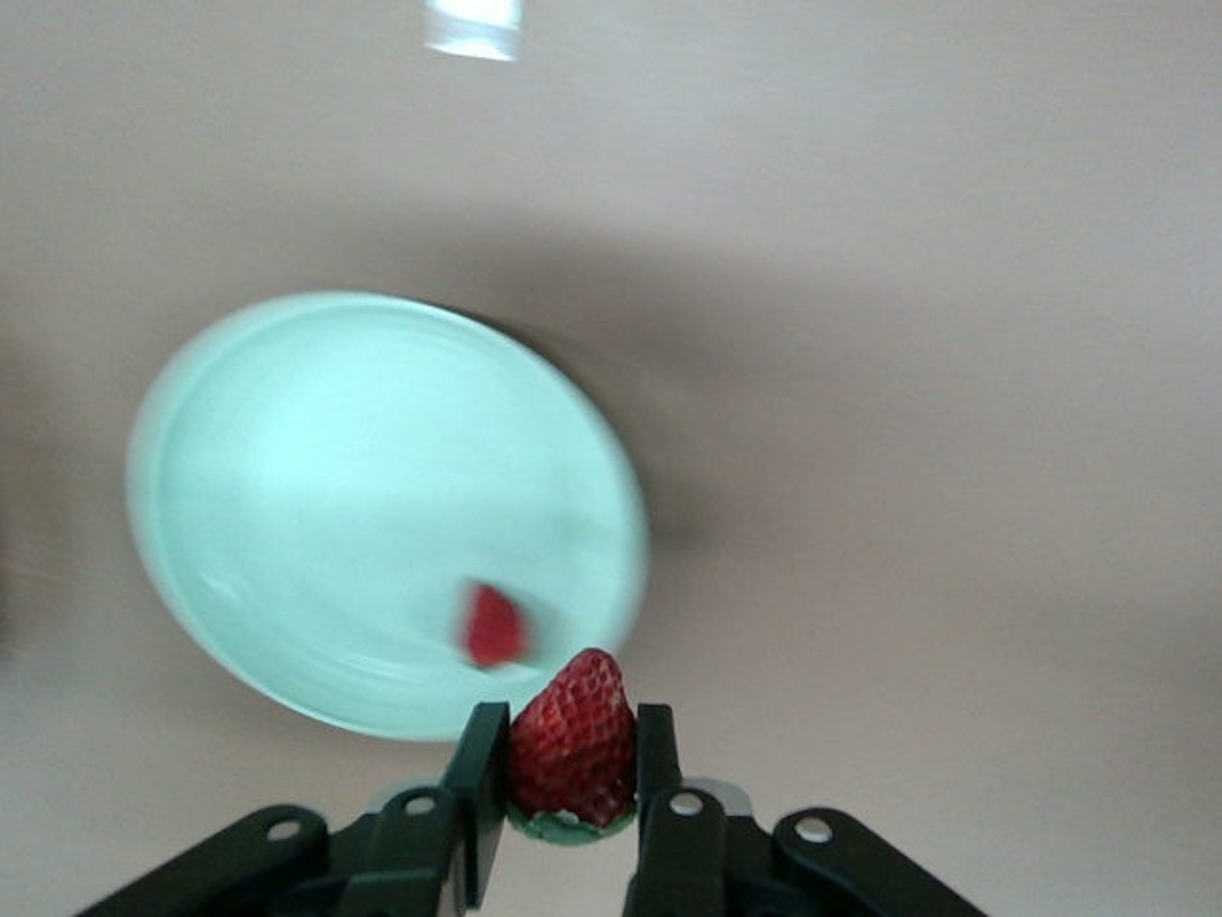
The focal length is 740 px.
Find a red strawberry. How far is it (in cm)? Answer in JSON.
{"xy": [569, 732], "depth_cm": 14.3}
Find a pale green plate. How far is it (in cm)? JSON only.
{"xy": [344, 478], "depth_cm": 30.5}
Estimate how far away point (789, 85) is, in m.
0.251
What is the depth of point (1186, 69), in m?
0.246
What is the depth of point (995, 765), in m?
0.360
